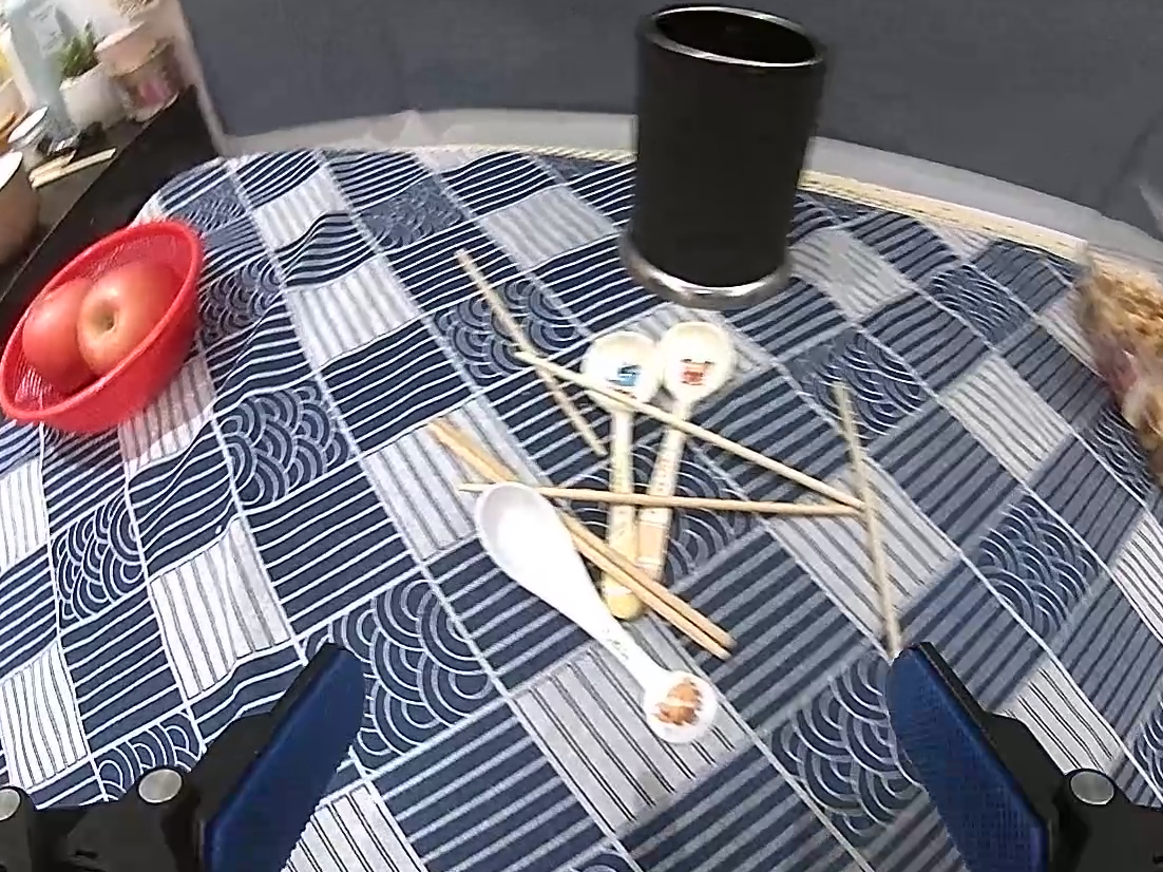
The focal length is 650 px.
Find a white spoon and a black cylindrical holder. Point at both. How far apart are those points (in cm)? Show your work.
White spoon: pixel (561, 572), depth ≈ 28.1 cm
Black cylindrical holder: pixel (725, 155), depth ≈ 30.8 cm
Offset in the image plane ≈ 22.3 cm
Depth offset = 30.8 − 28.1 = 2.7 cm
Straight-line distance = √(offset in the image plane² + depth offset²) = √(22.3² + 2.7²) = 22.5 cm
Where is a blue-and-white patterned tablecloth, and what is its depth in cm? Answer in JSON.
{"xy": [519, 836], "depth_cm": 23.0}
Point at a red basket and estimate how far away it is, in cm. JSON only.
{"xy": [97, 329], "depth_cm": 28.8}
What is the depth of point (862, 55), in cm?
42.6
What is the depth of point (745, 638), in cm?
27.9
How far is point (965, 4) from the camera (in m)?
0.361
